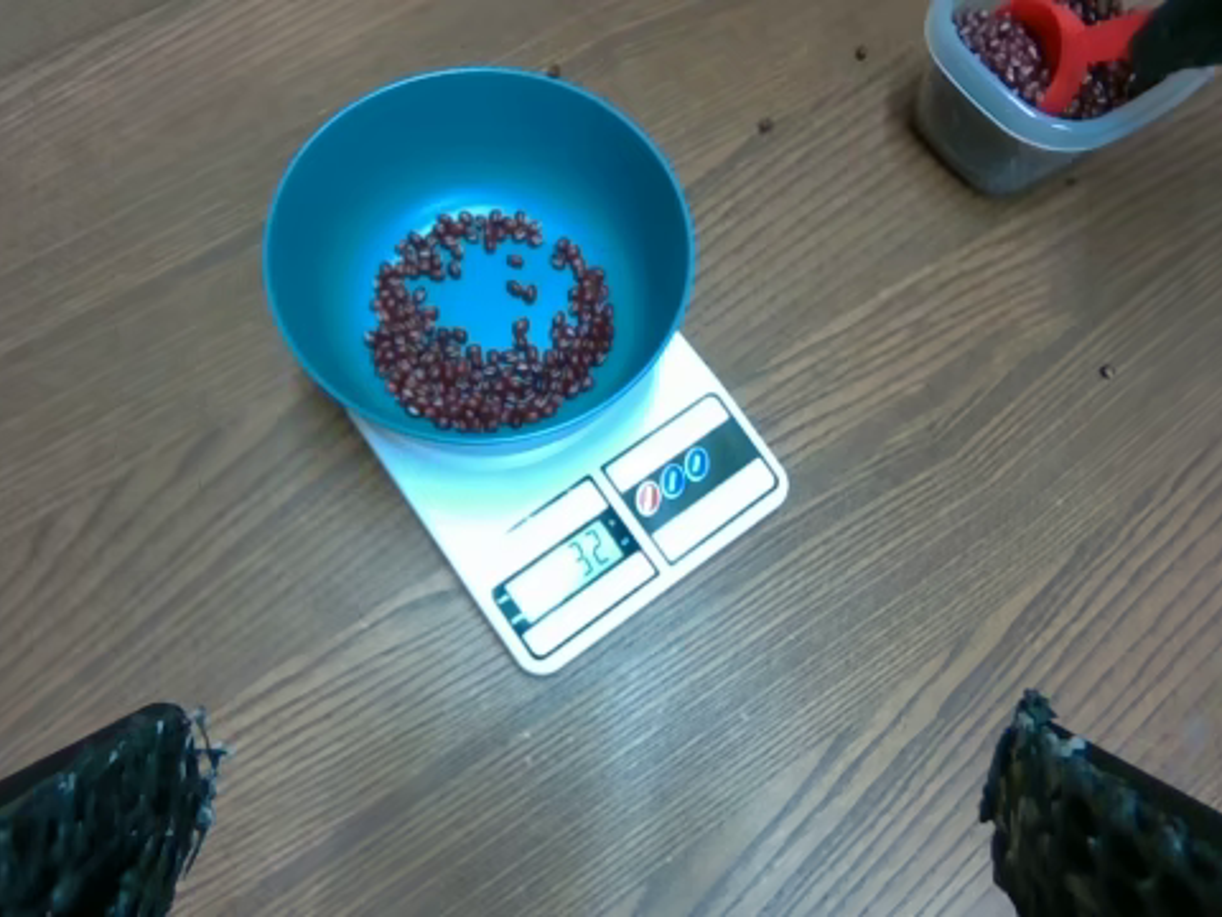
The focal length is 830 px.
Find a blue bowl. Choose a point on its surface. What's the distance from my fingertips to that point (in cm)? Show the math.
Where the fingertips would meet: pixel (598, 753), depth ≈ 9.5 cm
Blue bowl: pixel (482, 138), depth ≈ 37.0 cm
Forward = object depth - fingertip depth = 37.0 - 9.5 = 27.5 cm
Right of the fingertips ≈ -5.5 cm
Down from the fingertips ≈ -17.8 cm
Distance = sqrt(forward^2 + right^2 + down^2) = sqrt(27.5^2 + (-5.5)^2 + (-17.8)^2) = 33.2 cm
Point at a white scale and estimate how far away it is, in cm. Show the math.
Position in the image: (571, 523)
Edge pixels: (445, 553), (712, 374)
Apparent span = sqrt((712 - 445)^2 + (553 - 374)^2) = 321 px
True span ≈ 15.1 cm
Distance = focal length * true span / apparent span = 830 * 15.1 / 321 = 39.0 cm
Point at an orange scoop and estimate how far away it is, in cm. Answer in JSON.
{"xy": [1080, 47], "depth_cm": 40.7}
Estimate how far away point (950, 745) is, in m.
0.38
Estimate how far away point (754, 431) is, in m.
0.40
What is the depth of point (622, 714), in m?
0.37
